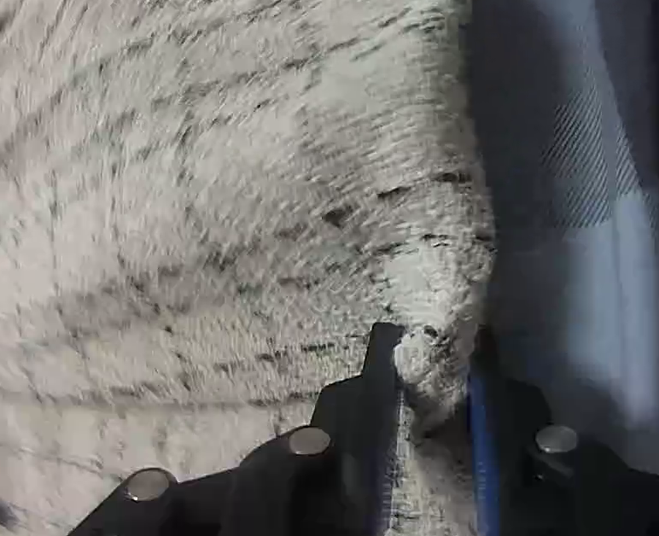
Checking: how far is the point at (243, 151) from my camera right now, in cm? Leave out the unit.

12.4

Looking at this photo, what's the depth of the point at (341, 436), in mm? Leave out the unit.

87

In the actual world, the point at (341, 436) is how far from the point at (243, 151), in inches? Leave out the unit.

2.8

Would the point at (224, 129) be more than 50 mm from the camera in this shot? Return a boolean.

true

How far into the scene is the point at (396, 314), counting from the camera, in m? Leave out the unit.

0.114

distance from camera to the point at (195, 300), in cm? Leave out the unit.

14.6

